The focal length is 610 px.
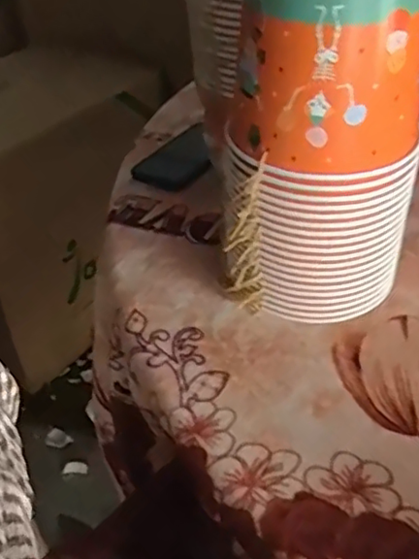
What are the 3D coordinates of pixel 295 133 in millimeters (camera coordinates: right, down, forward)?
(63, -107, 449)

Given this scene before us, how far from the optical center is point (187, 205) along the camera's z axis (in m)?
0.71

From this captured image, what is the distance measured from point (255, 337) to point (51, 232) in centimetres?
111.3

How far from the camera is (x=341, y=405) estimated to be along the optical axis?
0.48 meters

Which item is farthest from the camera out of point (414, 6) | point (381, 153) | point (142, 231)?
point (142, 231)

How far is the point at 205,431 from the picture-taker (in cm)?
47.0

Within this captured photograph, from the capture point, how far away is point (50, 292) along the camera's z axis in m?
1.55

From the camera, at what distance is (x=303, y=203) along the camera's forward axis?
50.7 centimetres

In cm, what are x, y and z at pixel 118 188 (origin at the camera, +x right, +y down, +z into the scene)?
(-11.1, -11.1, 75.2)

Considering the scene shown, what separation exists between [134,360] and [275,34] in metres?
0.29

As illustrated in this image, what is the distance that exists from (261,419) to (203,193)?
0.32m

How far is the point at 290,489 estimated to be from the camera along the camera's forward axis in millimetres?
427

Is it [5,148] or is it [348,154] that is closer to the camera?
[348,154]

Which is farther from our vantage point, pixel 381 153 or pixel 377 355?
pixel 377 355

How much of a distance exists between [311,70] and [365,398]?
0.826 feet

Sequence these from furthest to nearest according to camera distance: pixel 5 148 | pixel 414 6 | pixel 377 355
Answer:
pixel 5 148
pixel 377 355
pixel 414 6

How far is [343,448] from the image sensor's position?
0.45 meters

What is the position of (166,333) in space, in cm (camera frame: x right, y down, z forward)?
(-3.9, 4.8, 55.0)

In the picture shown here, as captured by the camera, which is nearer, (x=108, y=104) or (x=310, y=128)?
(x=310, y=128)

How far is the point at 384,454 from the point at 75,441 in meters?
1.07

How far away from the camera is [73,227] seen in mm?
1576

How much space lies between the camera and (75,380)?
5.065 feet

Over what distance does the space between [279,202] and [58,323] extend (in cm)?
113.9
